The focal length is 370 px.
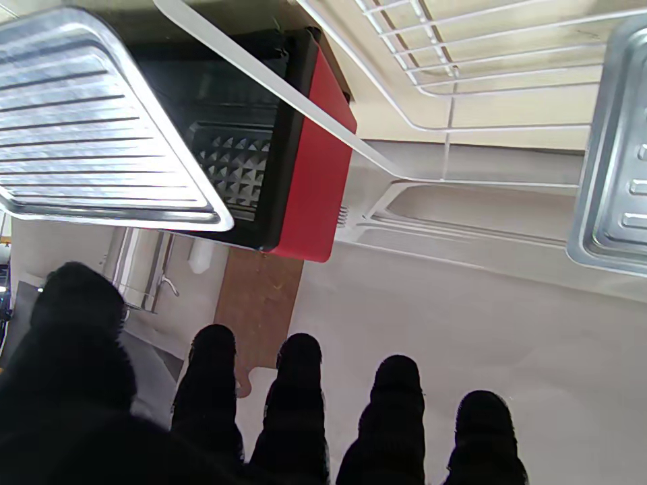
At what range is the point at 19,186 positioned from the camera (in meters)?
0.26

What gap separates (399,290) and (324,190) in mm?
255

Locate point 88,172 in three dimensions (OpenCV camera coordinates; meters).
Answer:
(-0.148, -0.044, 0.224)

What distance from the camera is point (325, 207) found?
363 mm

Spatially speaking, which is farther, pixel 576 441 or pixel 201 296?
pixel 201 296

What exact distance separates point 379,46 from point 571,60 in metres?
0.14

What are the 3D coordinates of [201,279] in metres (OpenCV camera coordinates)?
(-0.224, 0.068, 0.661)

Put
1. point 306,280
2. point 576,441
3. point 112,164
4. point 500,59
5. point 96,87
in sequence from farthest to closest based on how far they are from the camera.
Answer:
1. point 306,280
2. point 576,441
3. point 500,59
4. point 112,164
5. point 96,87

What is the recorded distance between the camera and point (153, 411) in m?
0.70

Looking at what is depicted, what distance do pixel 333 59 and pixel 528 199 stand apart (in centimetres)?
33.1

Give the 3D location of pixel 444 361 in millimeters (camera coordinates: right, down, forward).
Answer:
(167, 165, 516)

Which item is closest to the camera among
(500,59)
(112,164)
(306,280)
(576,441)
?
(112,164)

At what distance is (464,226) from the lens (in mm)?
527

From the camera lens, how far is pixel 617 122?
0.779ft

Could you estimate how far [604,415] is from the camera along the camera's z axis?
44.3 cm

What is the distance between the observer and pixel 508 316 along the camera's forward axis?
49.9cm

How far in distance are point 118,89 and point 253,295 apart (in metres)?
0.48

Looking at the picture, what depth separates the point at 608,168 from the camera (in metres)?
0.25

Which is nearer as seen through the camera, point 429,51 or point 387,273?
point 429,51

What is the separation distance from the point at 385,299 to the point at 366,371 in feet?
0.36

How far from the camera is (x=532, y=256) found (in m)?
0.50

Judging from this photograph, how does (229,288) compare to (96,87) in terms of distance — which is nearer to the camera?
(96,87)

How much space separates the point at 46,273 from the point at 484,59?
1.06 meters
